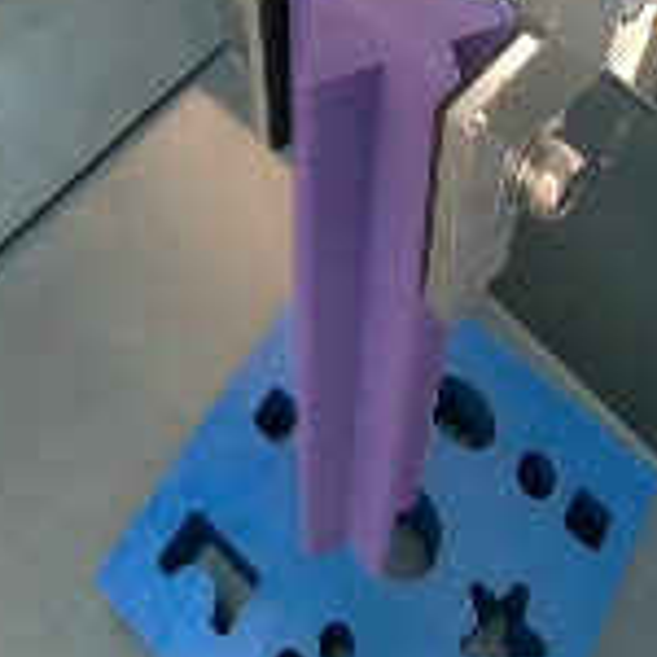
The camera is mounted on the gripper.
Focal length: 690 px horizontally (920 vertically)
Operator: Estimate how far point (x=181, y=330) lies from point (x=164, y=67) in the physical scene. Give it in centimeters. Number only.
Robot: 18.2
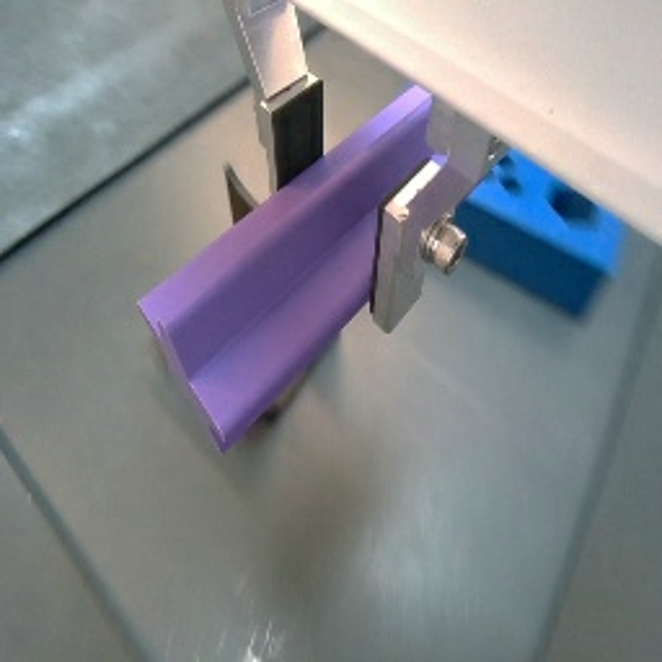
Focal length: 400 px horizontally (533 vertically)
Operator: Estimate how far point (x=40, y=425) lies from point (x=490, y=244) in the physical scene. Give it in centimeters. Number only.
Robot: 39.2
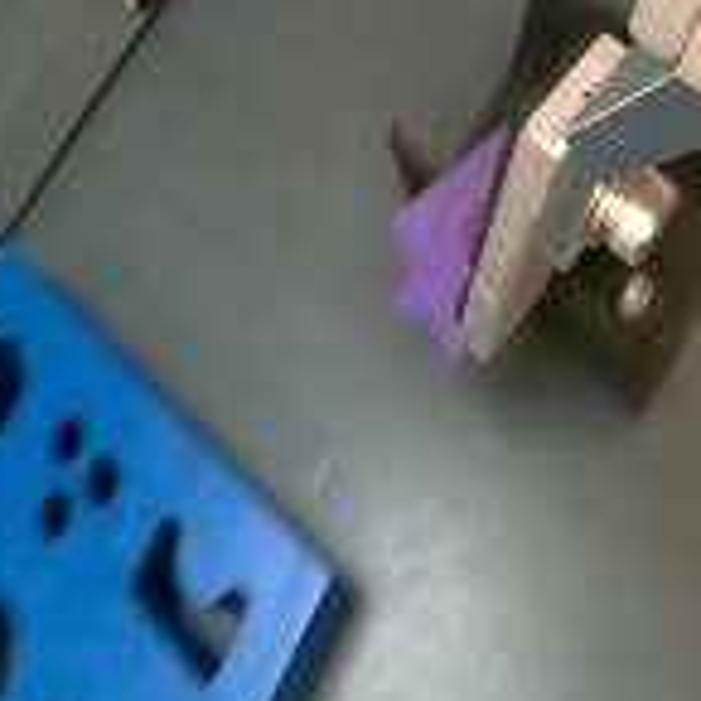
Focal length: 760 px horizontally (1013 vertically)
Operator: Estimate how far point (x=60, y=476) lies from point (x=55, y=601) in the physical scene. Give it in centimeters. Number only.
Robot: 4.3
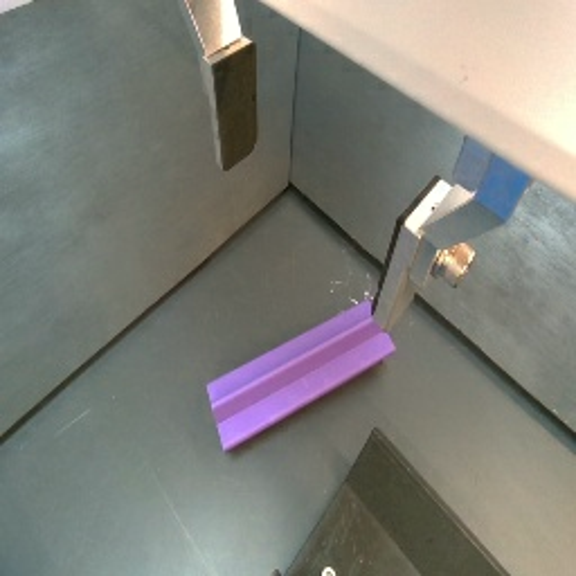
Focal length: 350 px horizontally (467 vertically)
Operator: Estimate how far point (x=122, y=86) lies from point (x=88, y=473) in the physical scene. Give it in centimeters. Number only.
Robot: 24.6
